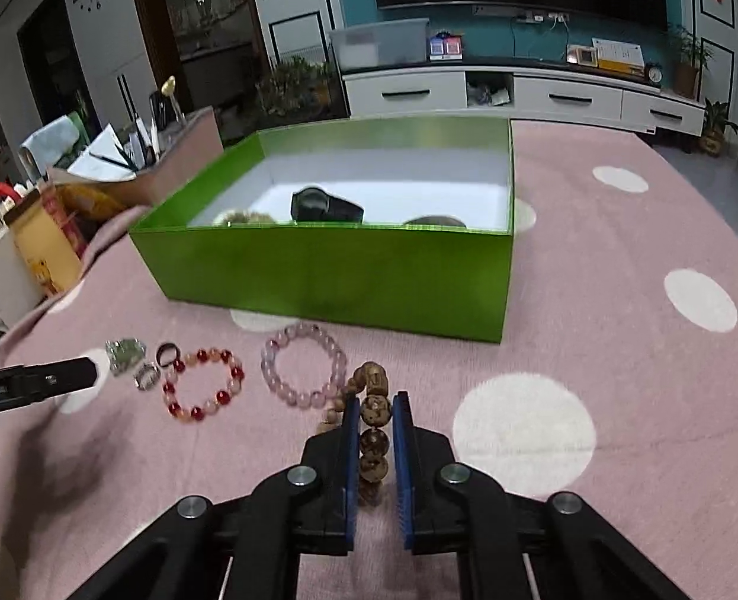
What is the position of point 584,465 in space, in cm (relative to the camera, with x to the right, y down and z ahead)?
(10.1, 7.7, 13.6)

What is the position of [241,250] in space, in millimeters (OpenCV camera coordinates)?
(-77, -30, 210)

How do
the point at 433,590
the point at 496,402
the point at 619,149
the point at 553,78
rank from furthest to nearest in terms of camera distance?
the point at 553,78, the point at 619,149, the point at 496,402, the point at 433,590

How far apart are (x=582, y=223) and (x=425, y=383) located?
20.8 cm

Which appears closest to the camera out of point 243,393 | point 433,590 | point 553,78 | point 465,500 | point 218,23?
point 465,500

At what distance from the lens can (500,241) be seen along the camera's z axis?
6.03 inches

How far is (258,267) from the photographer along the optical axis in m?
0.217

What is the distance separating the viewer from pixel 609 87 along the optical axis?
51.09 inches

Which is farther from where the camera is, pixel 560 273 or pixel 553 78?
pixel 553 78

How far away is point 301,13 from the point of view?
1.577 meters

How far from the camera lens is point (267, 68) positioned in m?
1.844

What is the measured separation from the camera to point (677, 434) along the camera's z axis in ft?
0.425

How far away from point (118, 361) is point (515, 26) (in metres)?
2.197

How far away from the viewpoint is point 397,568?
0.121m

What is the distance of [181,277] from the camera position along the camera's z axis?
256 millimetres

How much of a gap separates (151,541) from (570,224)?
0.331 metres

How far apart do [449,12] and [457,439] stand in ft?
6.983

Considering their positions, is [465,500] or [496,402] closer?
[465,500]

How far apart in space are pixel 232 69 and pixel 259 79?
14.84 inches

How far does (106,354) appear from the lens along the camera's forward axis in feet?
0.816

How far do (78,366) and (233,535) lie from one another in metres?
0.183

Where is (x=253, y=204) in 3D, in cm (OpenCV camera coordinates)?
(-13.1, -10.8, 38.8)
